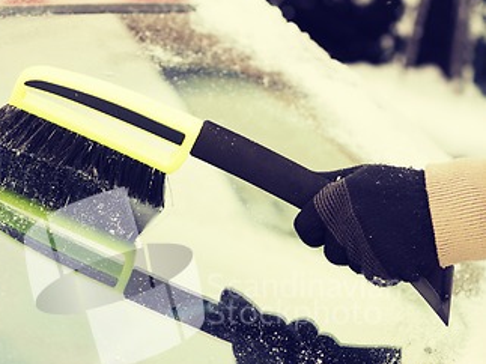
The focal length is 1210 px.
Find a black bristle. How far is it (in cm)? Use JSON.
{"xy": [57, 161], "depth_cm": 99.4}
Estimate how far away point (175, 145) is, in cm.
96.0
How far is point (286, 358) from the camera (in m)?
0.944
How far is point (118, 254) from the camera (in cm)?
96.8
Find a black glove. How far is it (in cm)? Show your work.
Pixel: (373, 223)
Edge pixels: (309, 202), (435, 245)
Size in the image = sqrt((435 - 309)**2 + (245 - 202)**2) = 133 px
Real size ~ 10.2 cm
Depth = focal length * real size / size in the image = 1210 * 10.2 / 133 = 92.8 cm
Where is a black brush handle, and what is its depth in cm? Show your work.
Pixel: (294, 190)
Edge pixels: (200, 130), (450, 298)
Size in the image = sqrt((450 - 200)**2 + (298 - 130)**2) = 301 px
Real size ~ 23.5 cm
Depth = focal length * real size / size in the image = 1210 * 23.5 / 301 = 94.5 cm
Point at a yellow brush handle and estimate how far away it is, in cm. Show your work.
Pixel: (110, 115)
Edge pixels: (17, 81), (191, 146)
Size in the image = sqrt((191 - 17)**2 + (146 - 81)**2) = 186 px
Real size ~ 15.0 cm
Depth = focal length * real size / size in the image = 1210 * 15.0 / 186 = 97.6 cm
